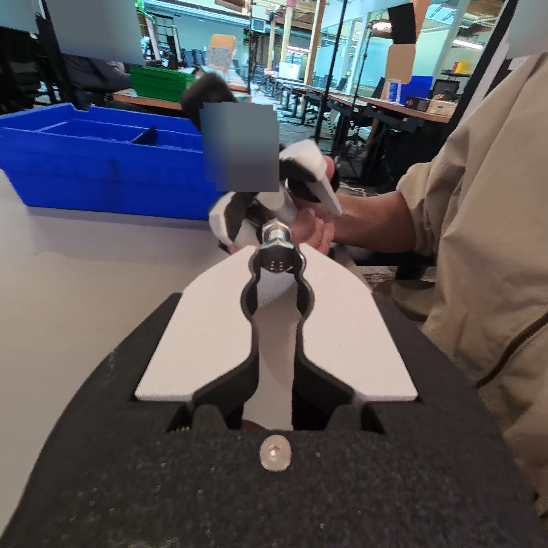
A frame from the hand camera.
**Quick one: depth of the point at (314,347)? Tell me briefly.**
2.9 inches or so.

**Checking: how far is the point at (419,138) from the point at (0,506)? Tell me briefly.**
Roughly 99.9 inches in a straight line.

**Between the point at (28,305) and the point at (0,506), what's closest to the camera? Tell me briefly.**
The point at (0,506), it seems.

**what's the real distance the point at (220,45) to the point at (377,129)
Tell me briefly.**
About 69.1 inches apart.

**In this picture, how far from the camera is the point at (520,195)? Answer in a sentence.**
It's roughly 9.6 inches from the lens.

**What is the distance between the point at (28,305) and the point at (520,195), measured point to point? Tell me briefly.**
~18.1 inches

**Estimate how far from the lens the point at (377,129) is. Answer in a sentence.**
It's about 112.6 inches away.

